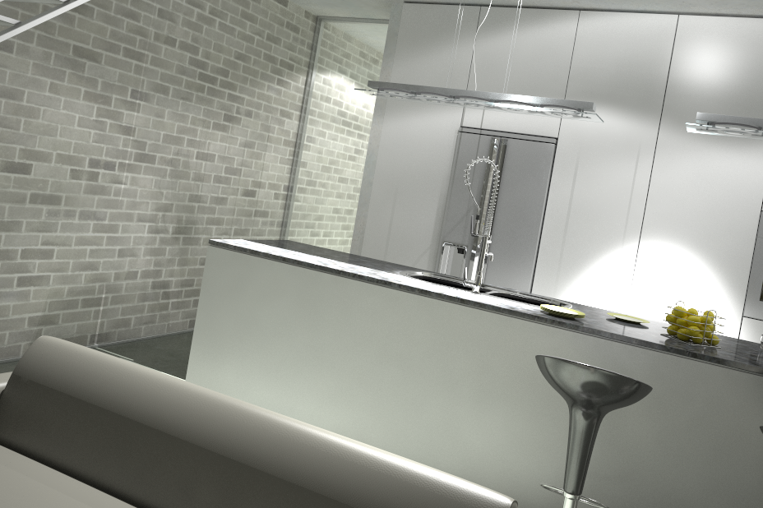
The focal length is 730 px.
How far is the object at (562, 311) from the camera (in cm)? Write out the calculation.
Edge pixels: (540, 308), (584, 313)
Real size ~ 22.0 cm
Size in pixels = sqrt((584 - 540)**2 + (313 - 308)**2) = 44 px
Distance from the camera = focal length * real size / size in pixels = 730 * 22.0 / 44 = 365.0 cm
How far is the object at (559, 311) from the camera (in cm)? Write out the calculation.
Edge pixels: (540, 308), (584, 315)
Real size ~ 22.5 cm
Size in pixels = sqrt((584 - 540)**2 + (315 - 308)**2) = 45 px
Distance from the camera = focal length * real size / size in pixels = 730 * 22.5 / 45 = 365.0 cm
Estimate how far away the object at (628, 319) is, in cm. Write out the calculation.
Edge pixels: (607, 314), (648, 323)
Real size ~ 22.1 cm
Size in pixels = sqrt((648 - 607)**2 + (323 - 314)**2) = 42 px
Distance from the camera = focal length * real size / size in pixels = 730 * 22.1 / 42 = 384.1 cm
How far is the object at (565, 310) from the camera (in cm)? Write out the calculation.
Edge pixels: (540, 307), (585, 315)
Real size ~ 22.6 cm
Size in pixels = sqrt((585 - 540)**2 + (315 - 307)**2) = 46 px
Distance from the camera = focal length * real size / size in pixels = 730 * 22.6 / 46 = 358.7 cm
